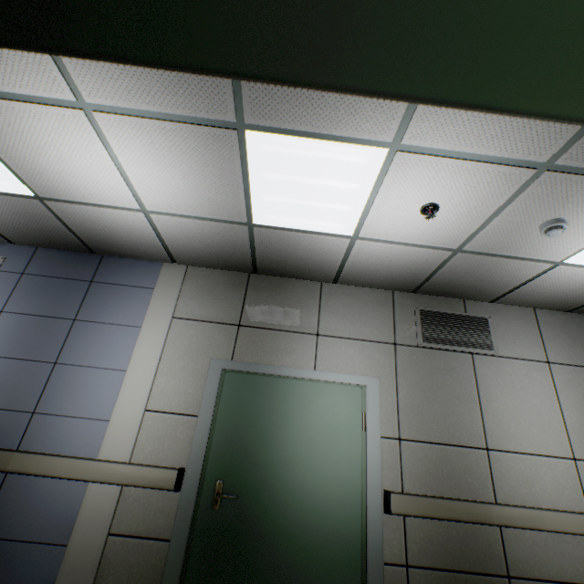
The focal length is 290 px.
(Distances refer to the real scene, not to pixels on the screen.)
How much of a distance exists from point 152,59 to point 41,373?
146 inches

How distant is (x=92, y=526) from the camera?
2520mm

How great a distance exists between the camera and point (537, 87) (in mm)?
432

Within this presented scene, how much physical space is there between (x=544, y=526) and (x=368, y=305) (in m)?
2.62

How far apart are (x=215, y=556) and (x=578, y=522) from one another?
337 centimetres

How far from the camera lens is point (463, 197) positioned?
221 centimetres

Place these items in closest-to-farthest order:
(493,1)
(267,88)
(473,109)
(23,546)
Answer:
(493,1) < (473,109) < (267,88) < (23,546)

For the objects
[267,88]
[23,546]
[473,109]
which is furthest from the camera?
[23,546]

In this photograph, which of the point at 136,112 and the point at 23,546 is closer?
the point at 136,112

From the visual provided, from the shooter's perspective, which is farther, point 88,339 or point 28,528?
point 88,339

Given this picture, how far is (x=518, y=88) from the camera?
1.43ft

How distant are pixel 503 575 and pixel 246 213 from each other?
396cm

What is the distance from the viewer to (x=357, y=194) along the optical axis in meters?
2.30

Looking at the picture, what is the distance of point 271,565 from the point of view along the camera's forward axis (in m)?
2.50

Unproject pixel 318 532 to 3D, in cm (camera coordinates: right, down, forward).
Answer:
(23, 216, 262)

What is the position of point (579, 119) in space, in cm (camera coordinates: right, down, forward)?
(46, -28, 47)

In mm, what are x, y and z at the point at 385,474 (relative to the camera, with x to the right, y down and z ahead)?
(915, 1789, 2855)

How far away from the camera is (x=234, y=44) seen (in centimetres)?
42

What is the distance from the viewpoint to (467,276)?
3219 millimetres

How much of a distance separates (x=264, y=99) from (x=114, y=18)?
4.90 feet

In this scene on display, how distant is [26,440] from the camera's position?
278 cm

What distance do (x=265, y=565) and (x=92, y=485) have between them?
1692 millimetres

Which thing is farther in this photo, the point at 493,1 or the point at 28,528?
the point at 28,528
